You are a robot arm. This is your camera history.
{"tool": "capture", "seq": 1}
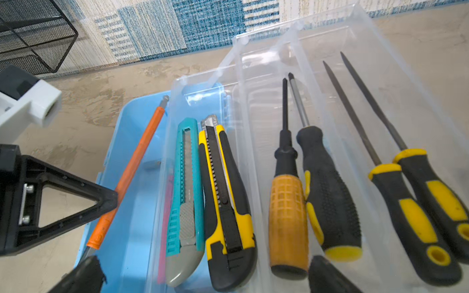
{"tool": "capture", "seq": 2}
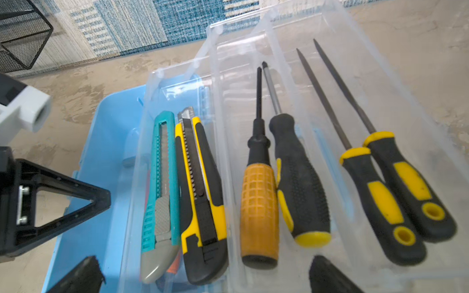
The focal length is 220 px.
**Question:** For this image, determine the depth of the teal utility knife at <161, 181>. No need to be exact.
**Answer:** 200 millimetres.

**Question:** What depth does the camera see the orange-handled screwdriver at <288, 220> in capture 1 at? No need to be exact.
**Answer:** 135 millimetres.

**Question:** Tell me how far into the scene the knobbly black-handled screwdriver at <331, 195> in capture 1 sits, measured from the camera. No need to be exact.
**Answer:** 136 millimetres.

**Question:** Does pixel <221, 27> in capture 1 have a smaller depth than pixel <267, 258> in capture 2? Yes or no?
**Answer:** No.

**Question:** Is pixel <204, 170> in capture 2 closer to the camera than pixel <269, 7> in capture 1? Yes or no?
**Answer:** Yes.

